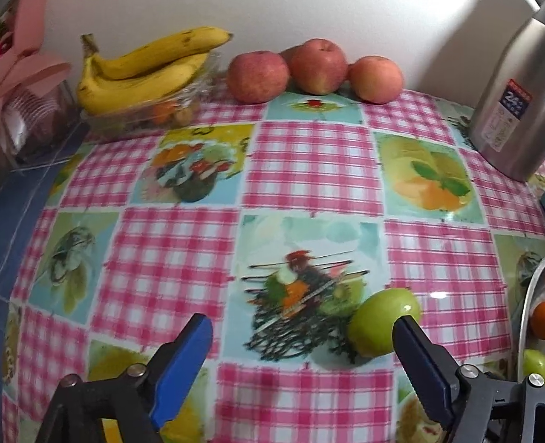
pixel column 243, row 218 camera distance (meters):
0.221
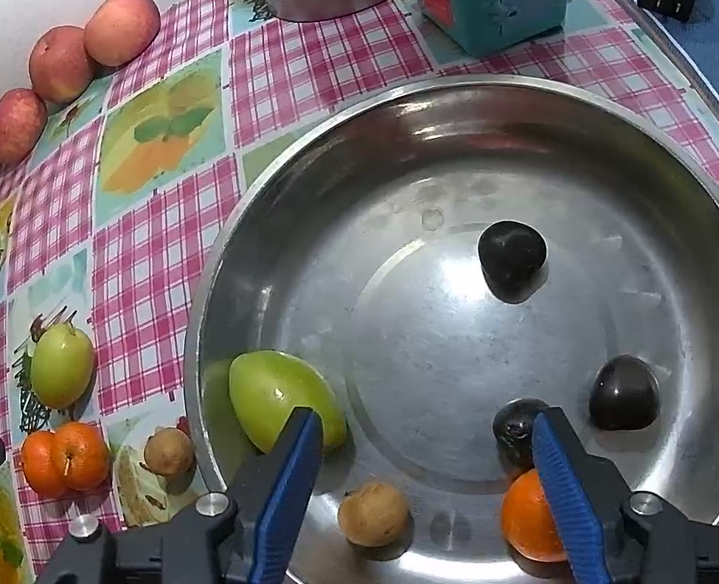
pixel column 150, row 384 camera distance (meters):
0.225
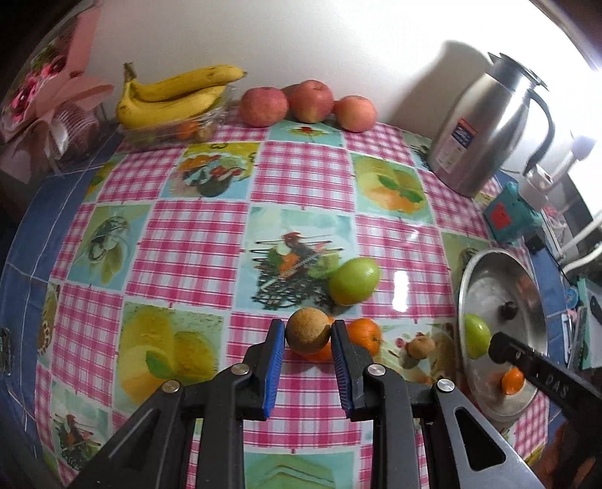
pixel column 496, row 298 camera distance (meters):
0.247
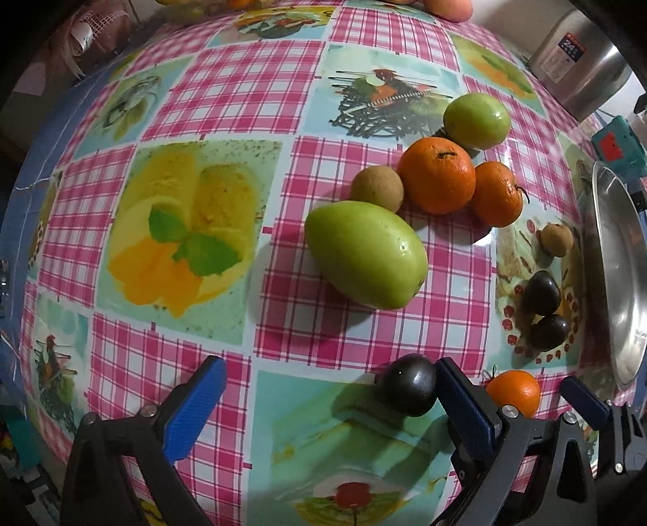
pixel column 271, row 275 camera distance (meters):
0.118
